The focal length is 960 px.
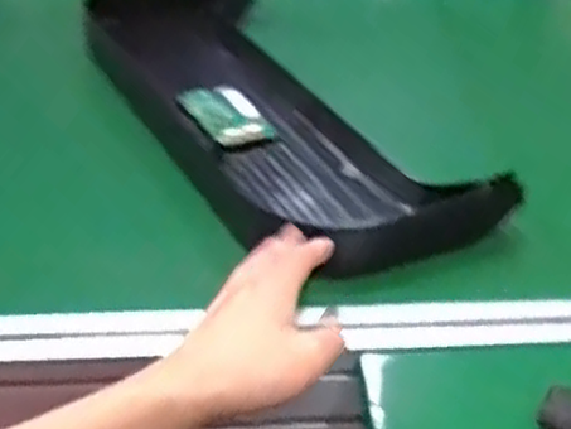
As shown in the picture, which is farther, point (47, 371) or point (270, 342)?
point (47, 371)

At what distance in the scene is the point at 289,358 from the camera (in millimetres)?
470

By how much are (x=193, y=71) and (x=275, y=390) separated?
0.48 m

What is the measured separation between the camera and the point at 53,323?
2.006ft

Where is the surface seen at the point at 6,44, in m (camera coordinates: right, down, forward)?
(-0.394, -0.240, 1.382)

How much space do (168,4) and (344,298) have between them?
41.3cm

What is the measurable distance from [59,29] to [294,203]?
0.79 metres

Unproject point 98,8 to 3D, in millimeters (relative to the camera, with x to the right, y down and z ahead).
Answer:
(-168, -186, 878)

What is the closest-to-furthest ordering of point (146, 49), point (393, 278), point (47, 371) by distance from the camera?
point (47, 371) < point (393, 278) < point (146, 49)

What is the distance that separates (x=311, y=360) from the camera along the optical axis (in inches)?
18.89

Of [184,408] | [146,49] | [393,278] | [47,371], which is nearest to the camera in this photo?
[184,408]

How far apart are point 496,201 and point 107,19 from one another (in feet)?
1.35

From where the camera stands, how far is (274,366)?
1.527 ft

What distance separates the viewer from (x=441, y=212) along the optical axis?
0.64m

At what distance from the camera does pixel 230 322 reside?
48.6cm

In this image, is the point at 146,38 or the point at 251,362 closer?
the point at 251,362

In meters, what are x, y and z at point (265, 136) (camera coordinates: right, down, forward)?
(-0.016, -0.063, 0.782)

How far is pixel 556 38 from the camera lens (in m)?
1.14

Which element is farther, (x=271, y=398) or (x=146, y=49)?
(x=146, y=49)

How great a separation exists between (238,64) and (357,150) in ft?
0.48

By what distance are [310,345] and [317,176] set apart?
306 mm

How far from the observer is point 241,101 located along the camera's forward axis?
2.666 ft

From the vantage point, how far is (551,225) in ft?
2.88
